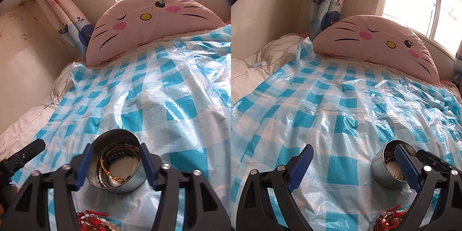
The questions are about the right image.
I want to know how far the checked plastic sheet @ (318, 110) is from the camera. No need to be exact. -> The checked plastic sheet @ (318, 110) sits about 11in away.
What's the 3D distance the pink cat pillow @ (377, 46) to the checked plastic sheet @ (318, 110)? No need to be exact. -> Roughly 26in.
From the camera, how far is the metal tin @ (385, 170)? No need to be exact. -> Roughly 6in.
